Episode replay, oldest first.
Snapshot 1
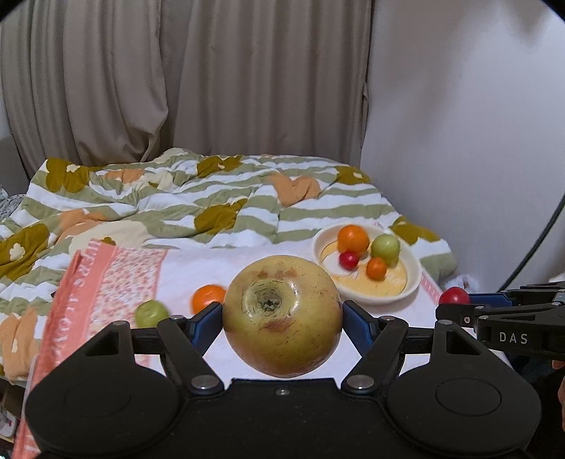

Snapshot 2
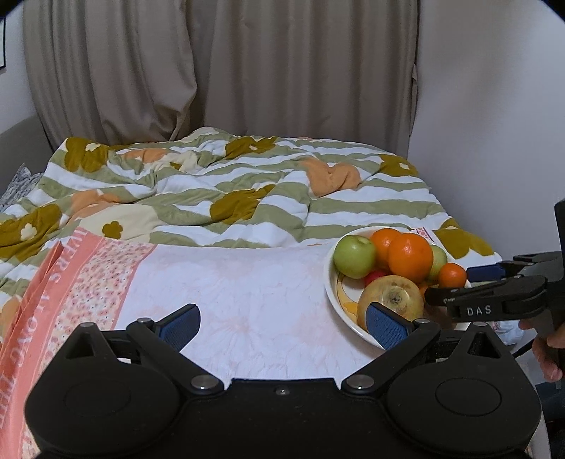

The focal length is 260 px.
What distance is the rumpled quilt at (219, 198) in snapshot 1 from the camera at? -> 953 mm
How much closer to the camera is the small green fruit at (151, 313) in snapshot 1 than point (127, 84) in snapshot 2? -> 640 mm
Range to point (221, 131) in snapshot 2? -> 1248 mm
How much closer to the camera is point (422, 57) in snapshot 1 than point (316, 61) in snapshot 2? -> 264 mm
